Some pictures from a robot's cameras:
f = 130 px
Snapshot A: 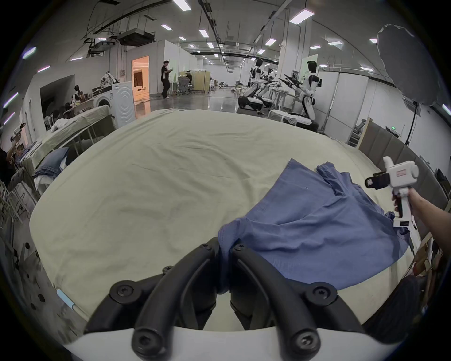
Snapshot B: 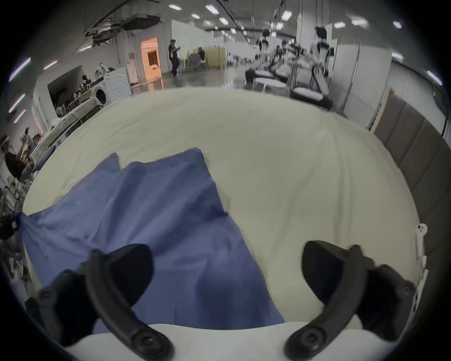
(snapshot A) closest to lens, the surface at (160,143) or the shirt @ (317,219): the shirt @ (317,219)
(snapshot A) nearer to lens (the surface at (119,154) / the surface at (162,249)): the surface at (162,249)
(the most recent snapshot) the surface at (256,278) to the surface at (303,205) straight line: 123 mm
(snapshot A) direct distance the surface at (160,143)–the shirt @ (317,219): 505 mm
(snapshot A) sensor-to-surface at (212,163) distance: 359 mm
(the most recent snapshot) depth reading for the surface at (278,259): 130 mm
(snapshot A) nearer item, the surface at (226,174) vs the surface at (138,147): the surface at (226,174)
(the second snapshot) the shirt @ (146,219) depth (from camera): 156 mm
